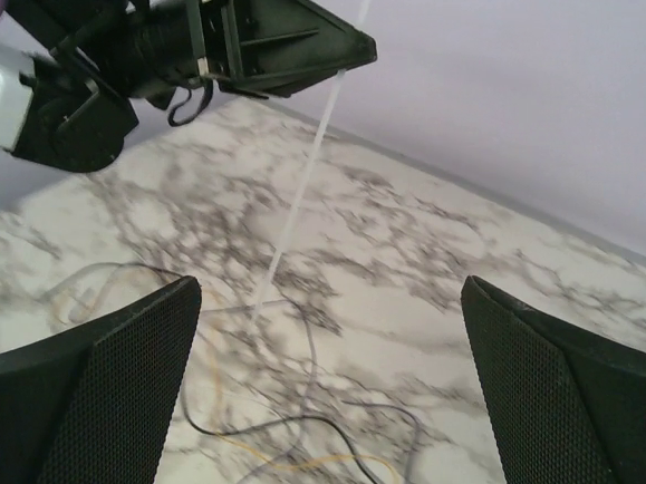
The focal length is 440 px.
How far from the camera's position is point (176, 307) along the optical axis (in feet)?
0.430

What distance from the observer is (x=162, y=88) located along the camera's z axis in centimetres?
32.8

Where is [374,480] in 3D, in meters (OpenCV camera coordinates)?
(0.043, 0.201, 0.368)

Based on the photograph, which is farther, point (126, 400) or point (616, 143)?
point (616, 143)

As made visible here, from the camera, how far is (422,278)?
0.530 metres

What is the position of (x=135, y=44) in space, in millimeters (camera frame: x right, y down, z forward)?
(-126, -134, 296)

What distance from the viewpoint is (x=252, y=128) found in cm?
81.7

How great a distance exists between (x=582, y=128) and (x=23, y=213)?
0.791 meters

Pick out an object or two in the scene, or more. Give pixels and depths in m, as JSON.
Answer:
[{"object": "tabletop", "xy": [559, 257], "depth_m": 0.546}, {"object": "strap", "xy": [305, 183], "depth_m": 0.683}]

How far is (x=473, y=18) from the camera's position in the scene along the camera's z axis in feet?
1.814

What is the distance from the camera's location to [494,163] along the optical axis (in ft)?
2.130

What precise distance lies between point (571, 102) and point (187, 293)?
1.822 feet

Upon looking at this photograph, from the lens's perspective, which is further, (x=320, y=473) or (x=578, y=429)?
(x=320, y=473)

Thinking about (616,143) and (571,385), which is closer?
(571,385)

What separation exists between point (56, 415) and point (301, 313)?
0.428 meters

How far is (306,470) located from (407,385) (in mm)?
124

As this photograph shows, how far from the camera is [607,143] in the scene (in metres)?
0.524

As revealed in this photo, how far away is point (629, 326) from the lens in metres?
0.465
